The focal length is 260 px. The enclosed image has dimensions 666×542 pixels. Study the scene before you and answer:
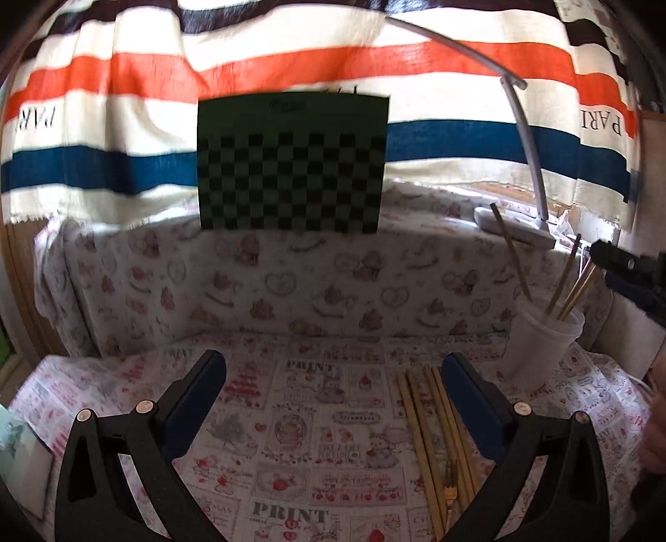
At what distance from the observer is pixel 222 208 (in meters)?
0.224

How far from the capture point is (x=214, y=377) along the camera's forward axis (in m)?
0.091

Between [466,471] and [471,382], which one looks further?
[466,471]

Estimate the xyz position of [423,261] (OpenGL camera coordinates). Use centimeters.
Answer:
(10.6, 2.0, -28.2)

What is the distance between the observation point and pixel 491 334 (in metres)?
0.333

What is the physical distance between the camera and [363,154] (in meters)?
0.206

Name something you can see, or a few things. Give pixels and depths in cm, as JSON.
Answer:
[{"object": "desk lamp", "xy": [529, 148], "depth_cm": 24.6}]

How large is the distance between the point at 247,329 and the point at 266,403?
11.6 centimetres

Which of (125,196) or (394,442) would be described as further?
(125,196)

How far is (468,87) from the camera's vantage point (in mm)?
266

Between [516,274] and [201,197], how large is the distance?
1.329ft

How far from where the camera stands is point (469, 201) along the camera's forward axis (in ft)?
1.199

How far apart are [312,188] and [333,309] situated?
14.8 centimetres

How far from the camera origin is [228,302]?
0.968ft

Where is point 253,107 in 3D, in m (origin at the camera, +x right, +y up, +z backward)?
(-0.069, 0.150, -0.180)

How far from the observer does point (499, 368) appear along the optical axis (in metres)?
0.270

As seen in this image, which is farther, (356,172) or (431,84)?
(431,84)

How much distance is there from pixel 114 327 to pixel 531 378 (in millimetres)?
599
